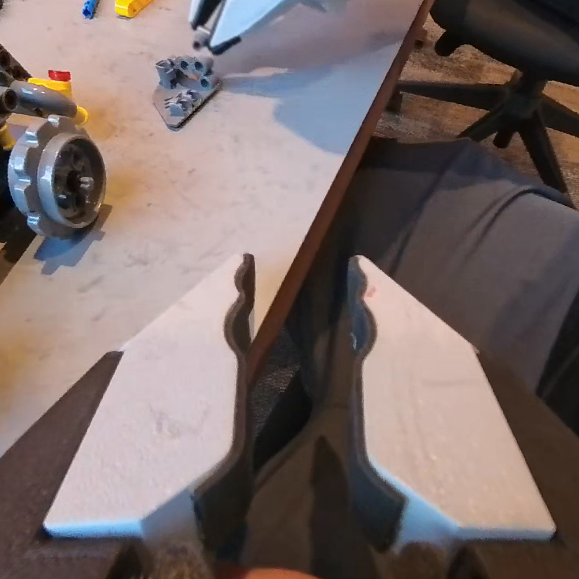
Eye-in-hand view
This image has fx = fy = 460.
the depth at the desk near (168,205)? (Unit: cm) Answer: 18.5 cm
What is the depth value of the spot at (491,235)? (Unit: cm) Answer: 28.9 cm
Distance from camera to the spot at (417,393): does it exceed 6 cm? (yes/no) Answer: yes
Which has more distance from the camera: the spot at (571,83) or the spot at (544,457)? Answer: the spot at (571,83)
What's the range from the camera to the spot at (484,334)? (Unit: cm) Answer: 24.5 cm
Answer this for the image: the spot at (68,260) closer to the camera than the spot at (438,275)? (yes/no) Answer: yes
